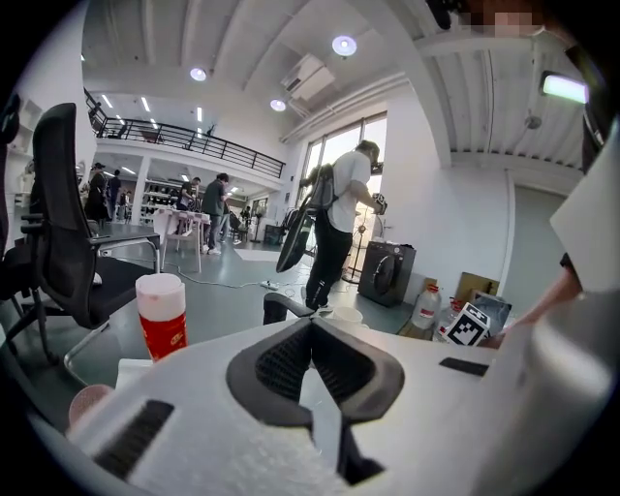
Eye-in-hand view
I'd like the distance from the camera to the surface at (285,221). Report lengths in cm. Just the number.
495.6

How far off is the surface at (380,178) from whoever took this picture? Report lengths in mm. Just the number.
3071

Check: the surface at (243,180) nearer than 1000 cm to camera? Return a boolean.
true

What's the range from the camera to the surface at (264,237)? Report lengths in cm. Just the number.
528.1

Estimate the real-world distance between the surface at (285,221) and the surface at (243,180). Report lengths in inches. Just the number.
99.8

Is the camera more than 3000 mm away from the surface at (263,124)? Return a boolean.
true

